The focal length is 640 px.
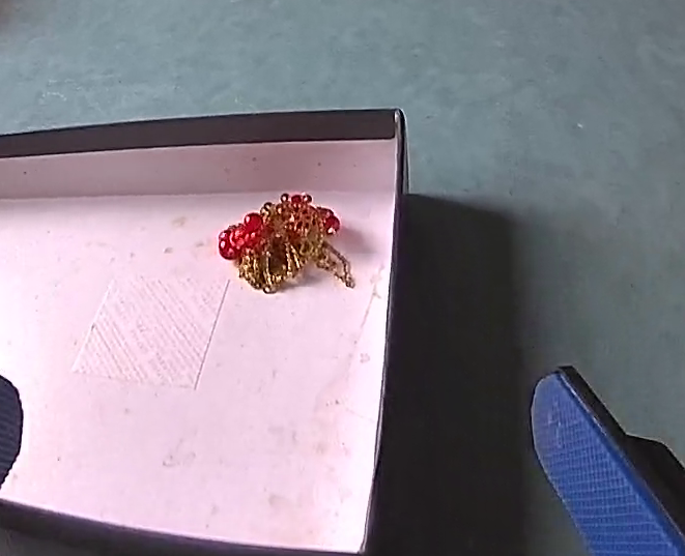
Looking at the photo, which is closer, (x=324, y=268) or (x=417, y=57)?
(x=324, y=268)

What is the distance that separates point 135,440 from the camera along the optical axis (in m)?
0.20

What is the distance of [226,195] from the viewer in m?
0.28

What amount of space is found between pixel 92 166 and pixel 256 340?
0.399 feet

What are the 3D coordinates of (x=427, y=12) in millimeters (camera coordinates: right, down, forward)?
(57, -166, 378)

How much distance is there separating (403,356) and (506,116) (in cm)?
14.6

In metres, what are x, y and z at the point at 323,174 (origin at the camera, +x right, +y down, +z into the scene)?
(-0.008, -0.043, 0.265)

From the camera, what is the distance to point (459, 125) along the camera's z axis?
296mm

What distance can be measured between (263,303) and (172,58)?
218 mm

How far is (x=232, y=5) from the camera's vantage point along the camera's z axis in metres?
0.42

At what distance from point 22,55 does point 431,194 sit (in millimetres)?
340

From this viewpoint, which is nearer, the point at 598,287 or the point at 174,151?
the point at 598,287

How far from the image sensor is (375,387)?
0.21m

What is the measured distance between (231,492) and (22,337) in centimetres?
11.3

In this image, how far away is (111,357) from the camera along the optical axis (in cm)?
22.5

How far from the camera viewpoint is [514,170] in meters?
0.27

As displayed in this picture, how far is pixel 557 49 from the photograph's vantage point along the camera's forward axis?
0.33m

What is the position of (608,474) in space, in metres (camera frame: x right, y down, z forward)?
(0.040, 0.030, 0.087)

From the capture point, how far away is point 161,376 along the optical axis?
0.714 feet

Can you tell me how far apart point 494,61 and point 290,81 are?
0.12m

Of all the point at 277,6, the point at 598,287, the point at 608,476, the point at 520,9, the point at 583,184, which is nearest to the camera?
the point at 608,476

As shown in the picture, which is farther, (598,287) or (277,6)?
(277,6)

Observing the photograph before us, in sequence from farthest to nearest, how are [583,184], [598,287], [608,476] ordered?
[583,184] > [598,287] > [608,476]
